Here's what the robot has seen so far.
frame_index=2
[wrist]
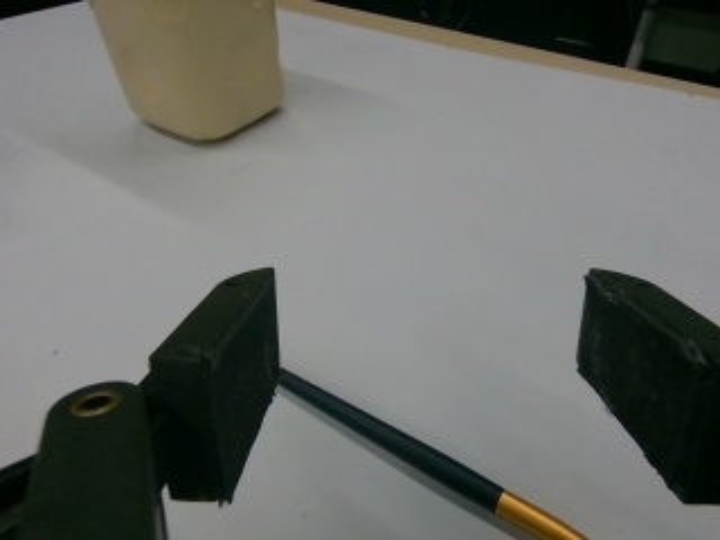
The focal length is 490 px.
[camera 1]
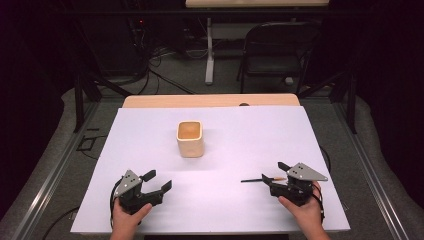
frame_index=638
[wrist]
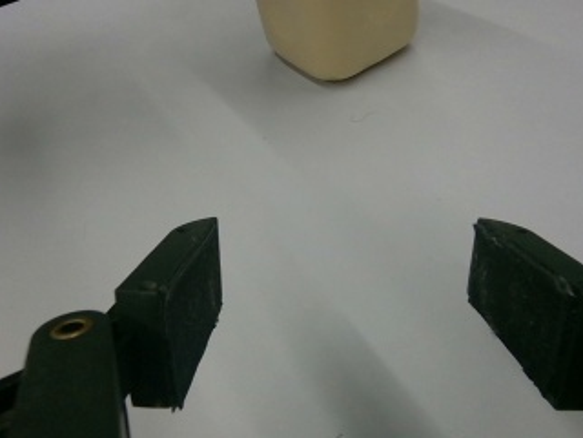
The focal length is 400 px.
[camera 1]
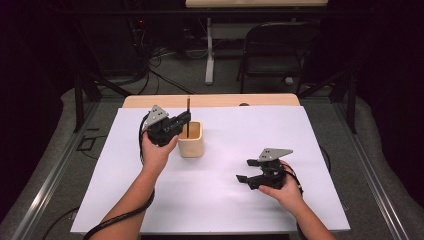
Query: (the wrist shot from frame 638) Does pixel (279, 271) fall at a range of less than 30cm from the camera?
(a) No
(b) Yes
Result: (b) Yes
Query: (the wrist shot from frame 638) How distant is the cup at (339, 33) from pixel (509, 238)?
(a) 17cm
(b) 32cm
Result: (a) 17cm
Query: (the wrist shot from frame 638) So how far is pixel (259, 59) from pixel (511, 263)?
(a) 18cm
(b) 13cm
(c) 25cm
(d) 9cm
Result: (c) 25cm
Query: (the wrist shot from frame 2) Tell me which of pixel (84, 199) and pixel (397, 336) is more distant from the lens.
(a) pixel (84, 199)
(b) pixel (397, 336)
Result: (a) pixel (84, 199)
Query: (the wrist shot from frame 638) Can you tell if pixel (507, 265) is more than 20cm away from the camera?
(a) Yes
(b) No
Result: (b) No
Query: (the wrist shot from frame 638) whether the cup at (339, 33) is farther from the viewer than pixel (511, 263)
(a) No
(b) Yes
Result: (b) Yes
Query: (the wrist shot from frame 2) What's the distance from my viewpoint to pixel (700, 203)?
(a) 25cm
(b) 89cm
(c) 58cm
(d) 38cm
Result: (a) 25cm
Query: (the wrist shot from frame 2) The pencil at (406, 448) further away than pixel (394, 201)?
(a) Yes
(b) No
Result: (b) No
